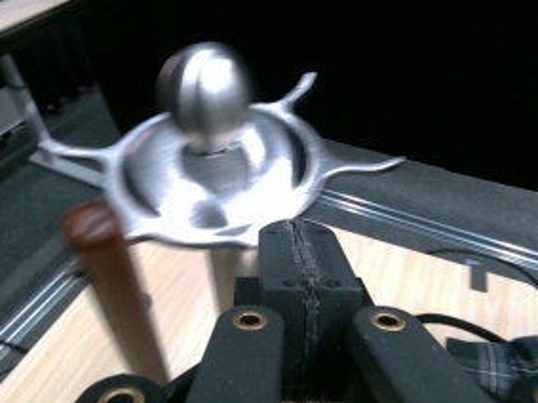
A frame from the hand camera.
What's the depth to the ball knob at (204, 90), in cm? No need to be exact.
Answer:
13
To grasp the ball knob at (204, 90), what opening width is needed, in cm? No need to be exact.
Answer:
3
